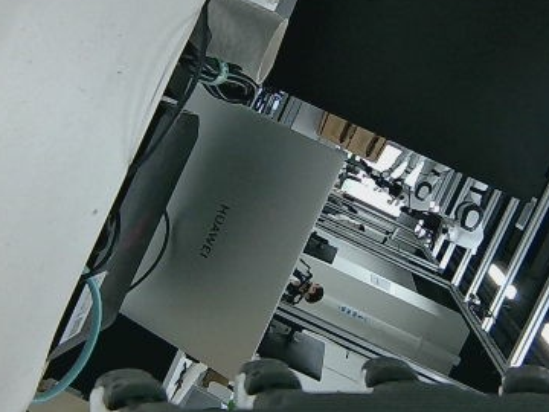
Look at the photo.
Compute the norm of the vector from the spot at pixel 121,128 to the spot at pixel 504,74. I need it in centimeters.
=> approx. 41.1 cm
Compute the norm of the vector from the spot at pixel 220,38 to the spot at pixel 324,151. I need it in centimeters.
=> approx. 17.5 cm
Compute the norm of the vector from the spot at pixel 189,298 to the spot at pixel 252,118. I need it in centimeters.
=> approx. 24.3 cm
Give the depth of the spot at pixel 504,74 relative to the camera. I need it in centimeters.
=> approx. 70.4 cm
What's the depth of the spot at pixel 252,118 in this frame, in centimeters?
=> approx. 85.8 cm
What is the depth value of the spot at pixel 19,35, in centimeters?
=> approx. 31.0 cm
